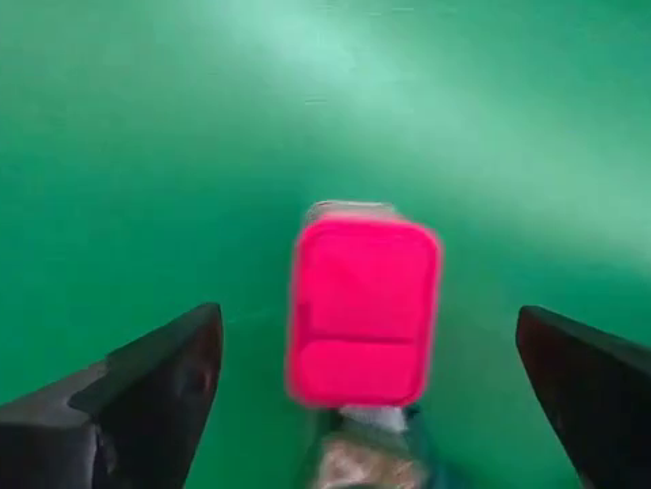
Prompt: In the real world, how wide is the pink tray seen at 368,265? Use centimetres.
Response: ~5.0 centimetres

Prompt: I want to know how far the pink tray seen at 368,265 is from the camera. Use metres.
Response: ~0.147 metres

